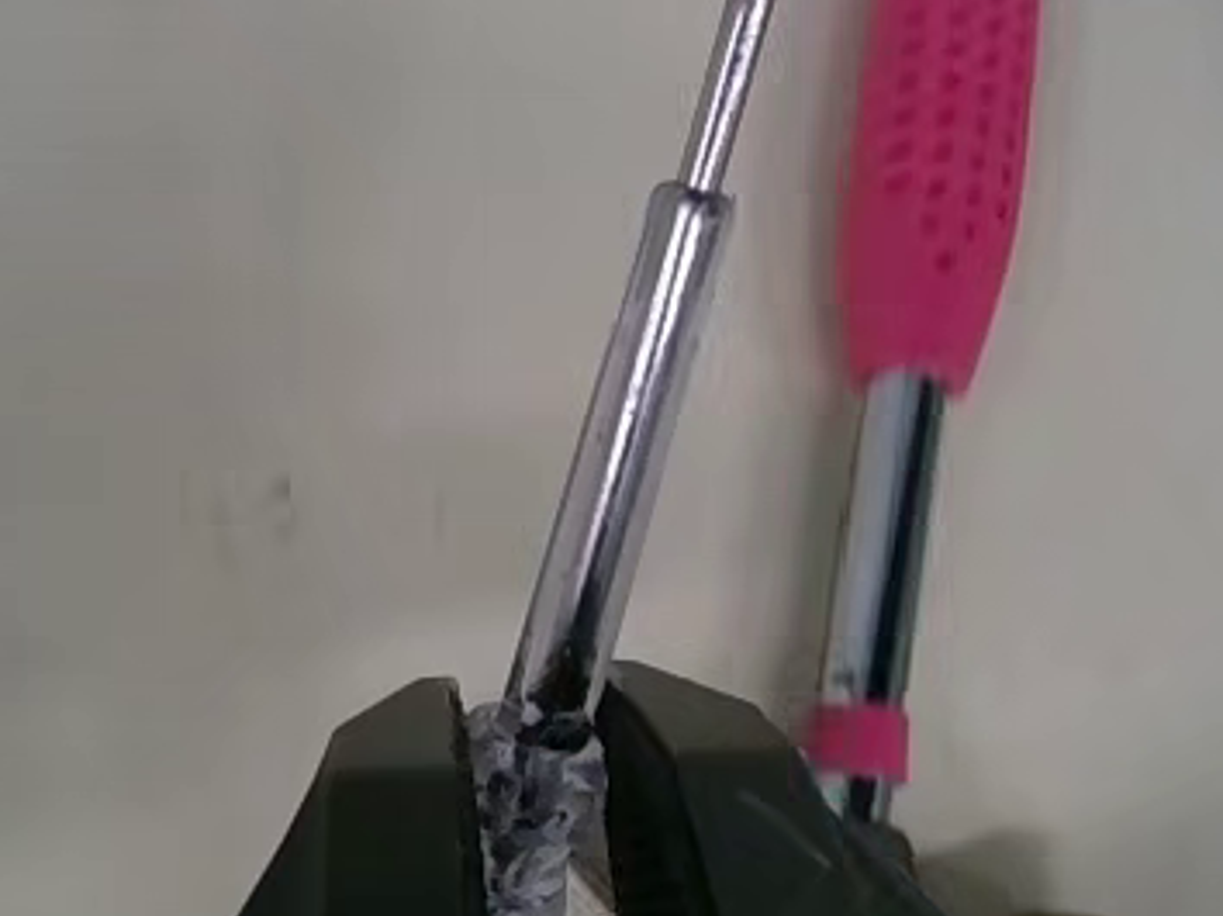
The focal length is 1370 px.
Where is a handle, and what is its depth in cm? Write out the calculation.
Position in the image: (934, 181)
Endpoints: (867, 55), (1032, 75)
Apparent span = √((1032 - 867)² + (75 - 55)²) = 166 px
Physical span ≈ 2.0 cm
Distance from the camera = focal length · physical span / apparent span = 1370 · 2.0 / 166 = 16.5 cm
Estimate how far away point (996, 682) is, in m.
0.170
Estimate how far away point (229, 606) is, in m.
0.151
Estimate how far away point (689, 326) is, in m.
0.097
